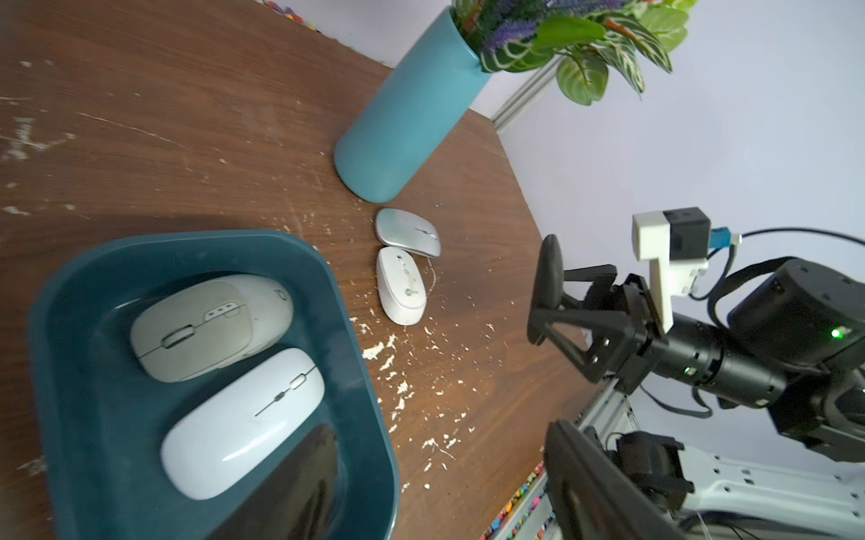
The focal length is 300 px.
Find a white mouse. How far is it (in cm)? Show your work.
Pixel: (229, 434)
Endpoints: (219, 391), (268, 455)
Apparent size = sqrt((268 - 219)^2 + (455 - 391)^2) = 81 px
Physical size ≈ 5.4 cm
Depth = focal length * physical size / apparent size = 300 * 5.4 / 81 = 20.0 cm
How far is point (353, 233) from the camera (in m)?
0.376
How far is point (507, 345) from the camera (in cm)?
50.0
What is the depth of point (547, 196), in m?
0.780
